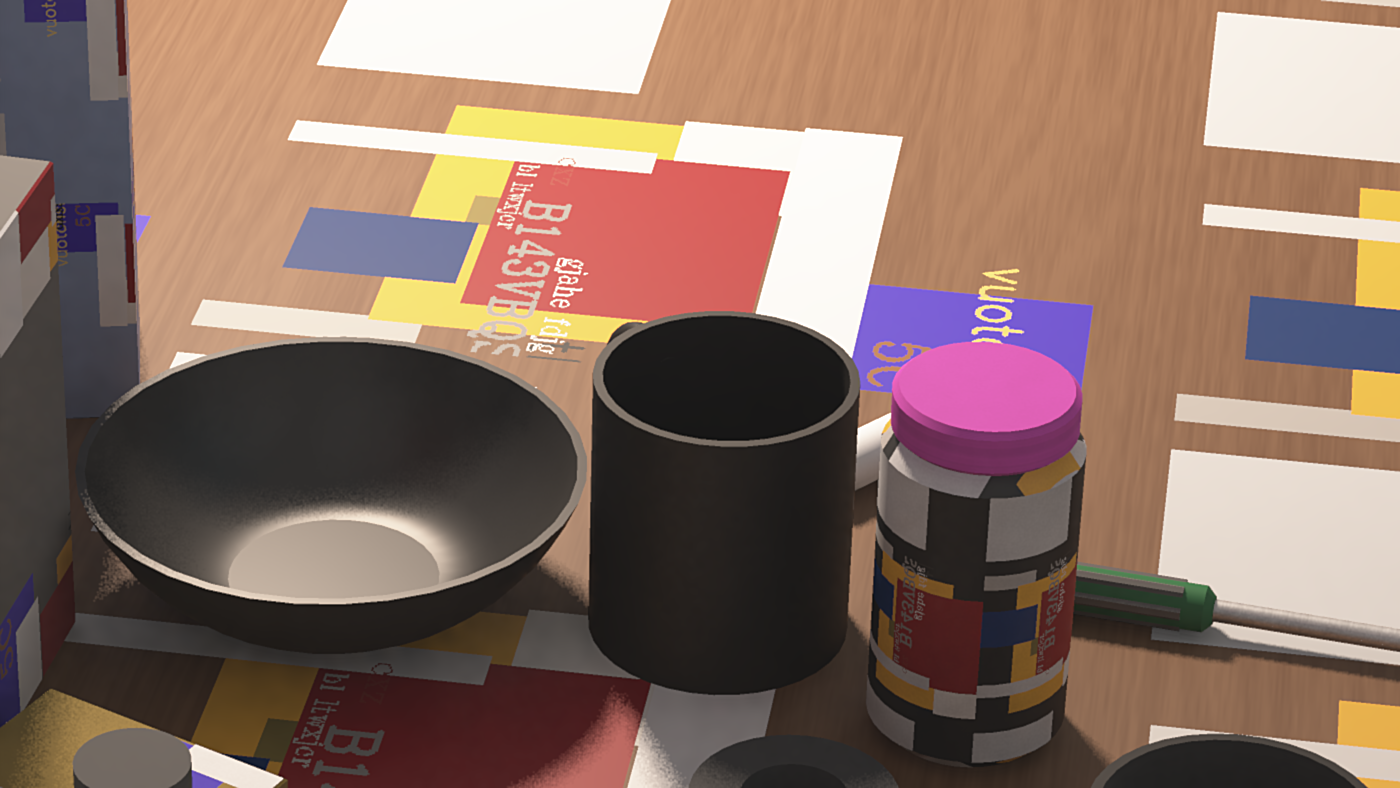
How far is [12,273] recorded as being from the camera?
133.3 cm

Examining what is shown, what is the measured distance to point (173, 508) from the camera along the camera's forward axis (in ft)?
4.832

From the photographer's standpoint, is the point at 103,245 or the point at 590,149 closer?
the point at 103,245

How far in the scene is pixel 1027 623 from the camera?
53.49 inches

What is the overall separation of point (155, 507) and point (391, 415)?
3.45 inches

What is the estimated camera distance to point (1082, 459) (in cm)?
135.1

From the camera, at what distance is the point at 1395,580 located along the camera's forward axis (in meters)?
1.485

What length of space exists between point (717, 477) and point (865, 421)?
0.192 m

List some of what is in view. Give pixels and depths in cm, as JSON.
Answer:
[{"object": "mug", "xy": [721, 518], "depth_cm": 138.4}, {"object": "jar", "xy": [976, 553], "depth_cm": 134.2}]

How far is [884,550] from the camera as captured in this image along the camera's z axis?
4.475 feet

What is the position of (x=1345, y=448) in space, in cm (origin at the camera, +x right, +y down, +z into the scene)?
(21.9, 1.8, 155.5)

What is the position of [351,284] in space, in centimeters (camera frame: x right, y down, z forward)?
(-12.4, -3.9, 163.3)

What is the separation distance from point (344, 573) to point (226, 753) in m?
0.099

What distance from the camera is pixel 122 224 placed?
151.2 cm

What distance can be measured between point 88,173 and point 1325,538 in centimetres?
42.2

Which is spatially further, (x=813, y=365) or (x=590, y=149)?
(x=590, y=149)

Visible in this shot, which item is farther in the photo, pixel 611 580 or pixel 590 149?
pixel 590 149

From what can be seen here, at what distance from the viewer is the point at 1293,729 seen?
4.627 ft
